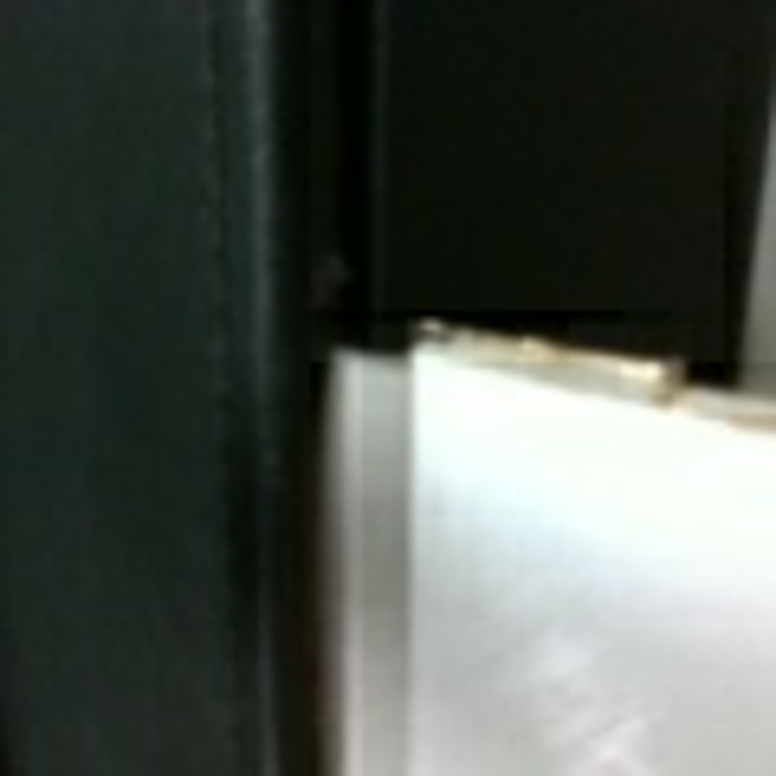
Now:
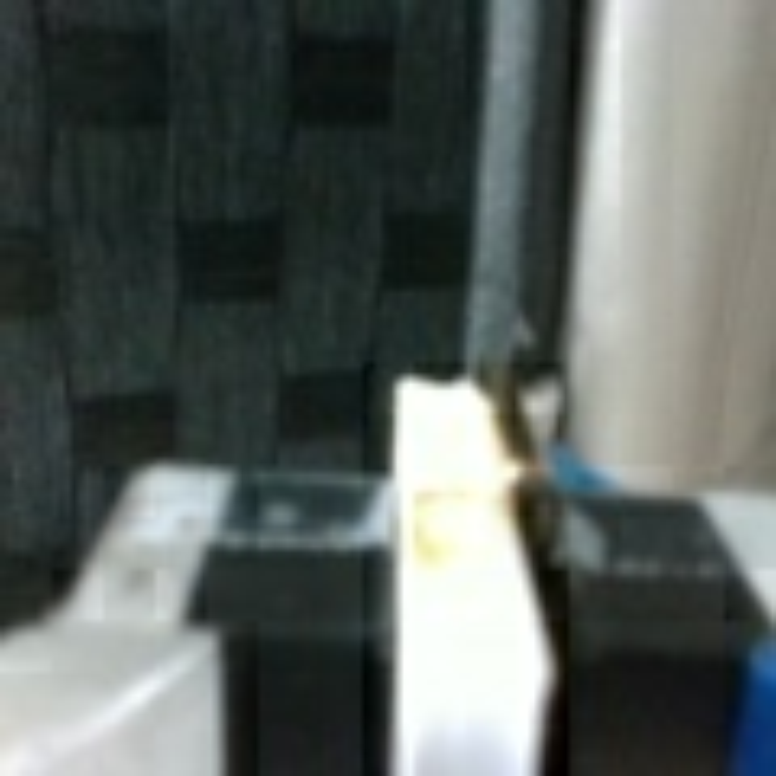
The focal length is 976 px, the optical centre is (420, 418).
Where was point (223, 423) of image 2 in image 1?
out of view
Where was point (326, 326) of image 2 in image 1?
out of view
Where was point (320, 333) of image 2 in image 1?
out of view
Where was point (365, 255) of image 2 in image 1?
out of view
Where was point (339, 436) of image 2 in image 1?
out of view
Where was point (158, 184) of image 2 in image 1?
out of view
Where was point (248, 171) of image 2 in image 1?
out of view
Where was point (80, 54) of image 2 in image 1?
out of view
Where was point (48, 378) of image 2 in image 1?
out of view
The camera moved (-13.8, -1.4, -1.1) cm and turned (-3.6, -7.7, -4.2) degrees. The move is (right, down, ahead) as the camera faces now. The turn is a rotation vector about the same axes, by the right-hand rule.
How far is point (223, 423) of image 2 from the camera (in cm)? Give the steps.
In image 1: out of view, so can't triangulate
Estimated depth ≈ 35.6 cm
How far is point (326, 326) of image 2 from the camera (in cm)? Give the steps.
In image 1: out of view, so can't triangulate
Estimated depth ≈ 35.3 cm
